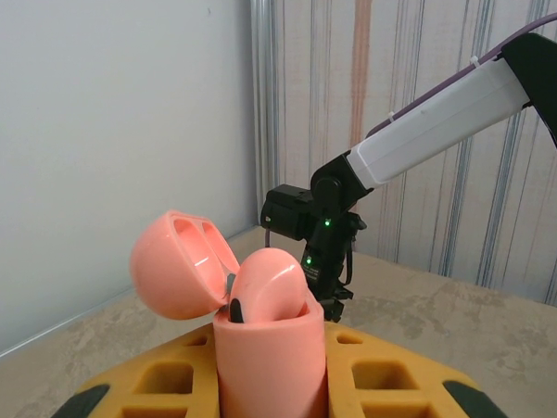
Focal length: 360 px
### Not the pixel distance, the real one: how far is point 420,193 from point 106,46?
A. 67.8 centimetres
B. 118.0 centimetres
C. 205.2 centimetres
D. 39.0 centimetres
A.

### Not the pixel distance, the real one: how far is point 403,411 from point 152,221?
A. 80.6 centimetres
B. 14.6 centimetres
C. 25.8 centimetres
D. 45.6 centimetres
A.

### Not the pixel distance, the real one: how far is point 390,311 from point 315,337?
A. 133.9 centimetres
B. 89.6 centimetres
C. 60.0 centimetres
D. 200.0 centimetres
C.

